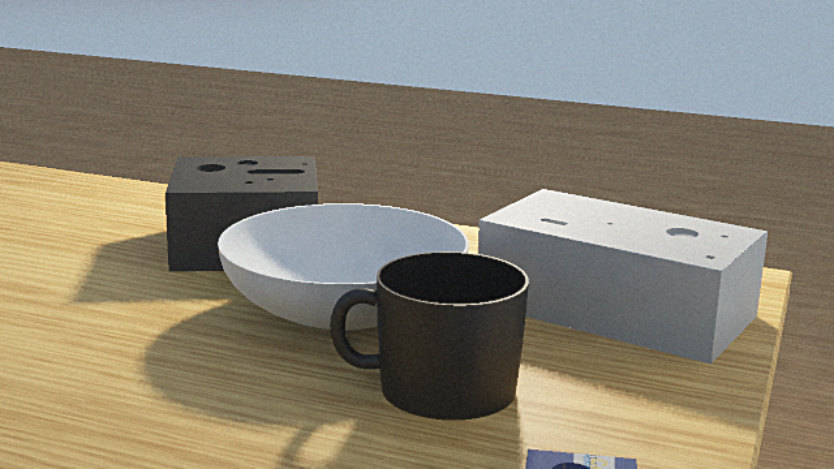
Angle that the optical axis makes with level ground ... 18°
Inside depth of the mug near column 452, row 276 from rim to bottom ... 3 in
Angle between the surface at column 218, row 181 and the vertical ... 90°
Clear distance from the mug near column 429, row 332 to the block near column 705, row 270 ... 4 in
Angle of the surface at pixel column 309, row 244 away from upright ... 42°
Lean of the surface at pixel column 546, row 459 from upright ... 90°
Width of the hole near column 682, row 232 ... 1 in
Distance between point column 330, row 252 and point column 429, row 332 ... 10 in
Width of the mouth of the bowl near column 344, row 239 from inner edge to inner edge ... 7 in
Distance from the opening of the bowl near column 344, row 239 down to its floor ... 2 in
